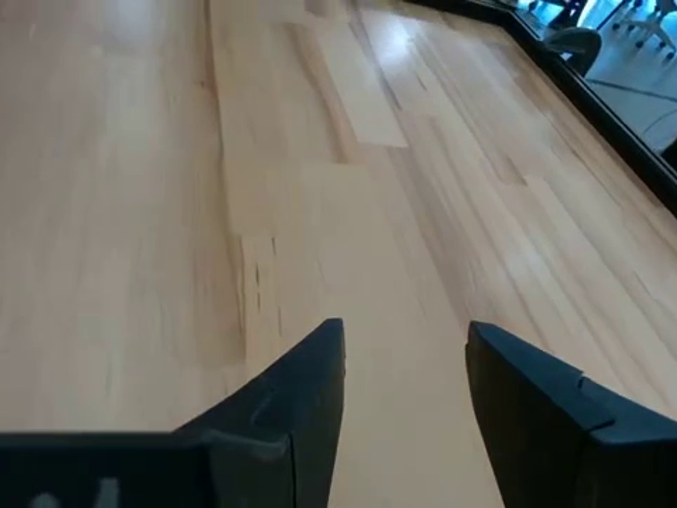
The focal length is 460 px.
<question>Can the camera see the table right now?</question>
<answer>yes</answer>
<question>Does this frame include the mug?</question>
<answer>no</answer>
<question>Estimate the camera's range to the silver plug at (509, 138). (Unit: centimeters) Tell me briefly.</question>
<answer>The camera can't see the silver plug from here.</answer>
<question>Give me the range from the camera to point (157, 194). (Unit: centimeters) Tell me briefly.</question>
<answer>Point (157, 194) is at a depth of 24.4 centimetres.</answer>
